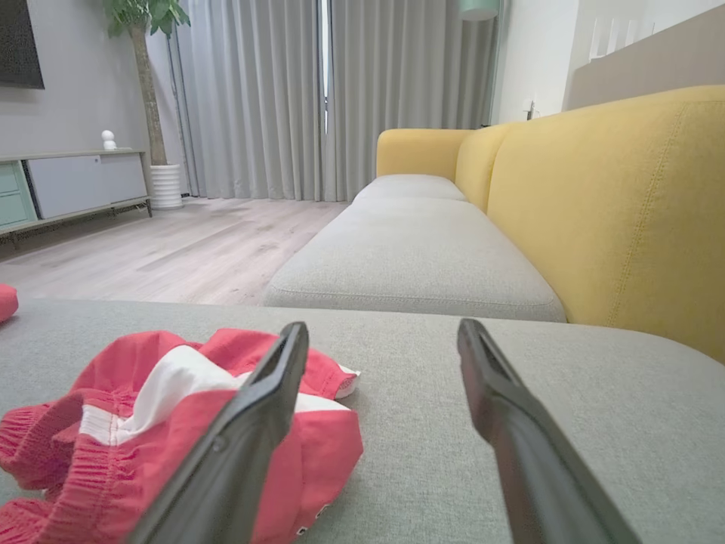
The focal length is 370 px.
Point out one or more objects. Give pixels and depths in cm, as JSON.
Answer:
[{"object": "yellow backrest", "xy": [656, 203], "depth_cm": 51.0}, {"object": "garment", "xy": [121, 408], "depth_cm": 19.0}]

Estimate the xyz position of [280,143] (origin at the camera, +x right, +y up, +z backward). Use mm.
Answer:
(-792, 1245, -3758)

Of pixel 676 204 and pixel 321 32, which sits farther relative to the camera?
pixel 321 32

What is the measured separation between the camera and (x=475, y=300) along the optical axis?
2.099ft

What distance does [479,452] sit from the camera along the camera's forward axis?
247 mm

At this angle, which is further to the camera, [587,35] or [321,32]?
[321,32]

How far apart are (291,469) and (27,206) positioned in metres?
2.574

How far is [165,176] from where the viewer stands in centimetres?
317.9

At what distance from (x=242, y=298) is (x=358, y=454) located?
53.34 inches

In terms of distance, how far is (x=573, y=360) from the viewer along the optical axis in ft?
1.218

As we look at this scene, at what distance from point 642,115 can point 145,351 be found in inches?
28.18

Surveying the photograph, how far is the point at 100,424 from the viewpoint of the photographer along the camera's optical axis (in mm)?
176

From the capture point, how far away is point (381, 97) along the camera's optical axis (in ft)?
11.520

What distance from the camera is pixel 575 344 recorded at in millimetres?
408

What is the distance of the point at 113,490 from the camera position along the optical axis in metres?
0.153

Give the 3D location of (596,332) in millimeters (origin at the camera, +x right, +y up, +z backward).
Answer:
(292, -76, -446)

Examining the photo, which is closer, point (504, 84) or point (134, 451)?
point (134, 451)

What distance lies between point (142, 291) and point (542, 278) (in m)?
1.509
